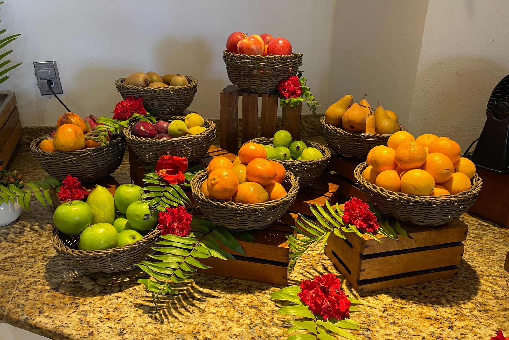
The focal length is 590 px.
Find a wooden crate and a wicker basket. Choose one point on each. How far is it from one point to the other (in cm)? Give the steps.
Wooden crate: pixel (398, 256), depth ≈ 127.1 cm
Wicker basket: pixel (419, 203), depth ≈ 122.2 cm
Offset across the image ≈ 12.1 cm
Depth offset = 127.1 - 122.2 = 4.9 cm
Distance = √(offset across the image² + depth offset²) = √(12.1² + 4.9²) = 13.1 cm
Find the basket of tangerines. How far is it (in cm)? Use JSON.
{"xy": [419, 179], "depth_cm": 122.3}
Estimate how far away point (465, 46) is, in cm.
164.2
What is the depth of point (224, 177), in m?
1.21
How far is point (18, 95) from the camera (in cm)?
184.2
